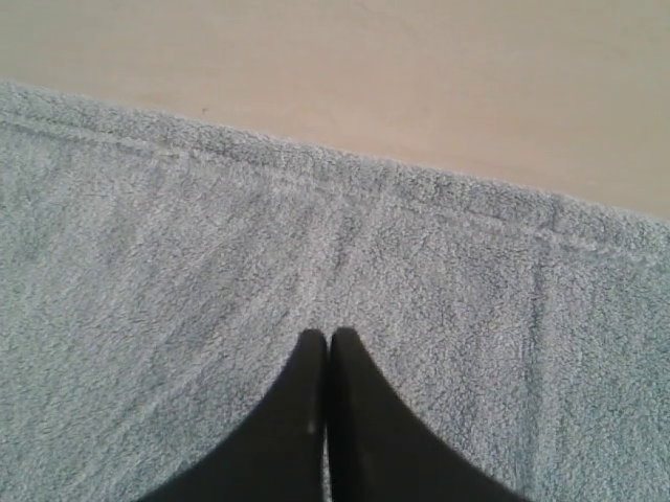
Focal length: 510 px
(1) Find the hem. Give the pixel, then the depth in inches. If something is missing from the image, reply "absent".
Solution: (x=314, y=167), 8.8 inches
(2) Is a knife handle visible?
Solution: No
